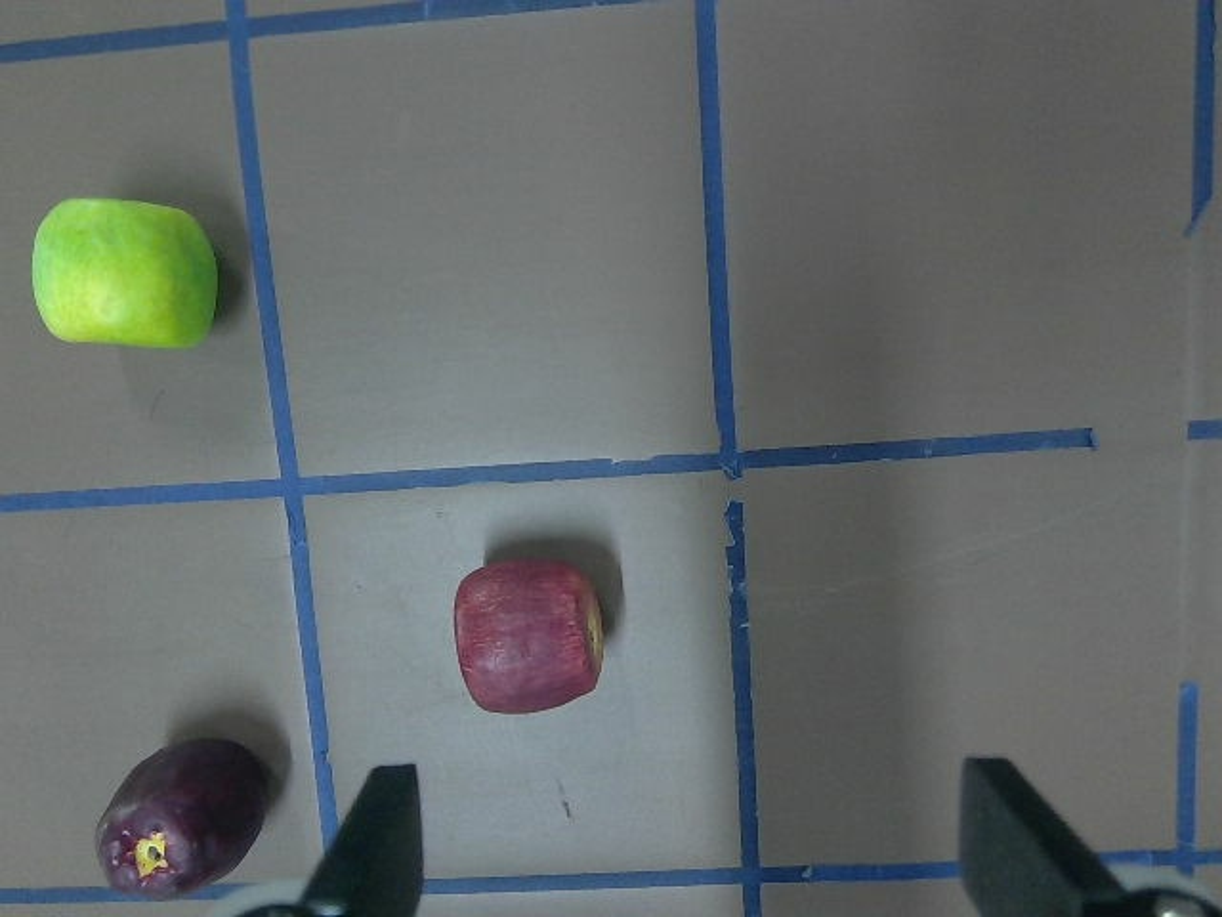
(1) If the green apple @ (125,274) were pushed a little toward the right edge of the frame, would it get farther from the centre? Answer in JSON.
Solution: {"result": "no"}
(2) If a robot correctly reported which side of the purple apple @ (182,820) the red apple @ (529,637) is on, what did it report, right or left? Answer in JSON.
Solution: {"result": "right"}
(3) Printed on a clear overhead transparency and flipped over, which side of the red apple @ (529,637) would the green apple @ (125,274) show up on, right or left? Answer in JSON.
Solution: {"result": "right"}
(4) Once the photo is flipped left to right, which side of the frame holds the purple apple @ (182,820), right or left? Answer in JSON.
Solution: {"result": "right"}
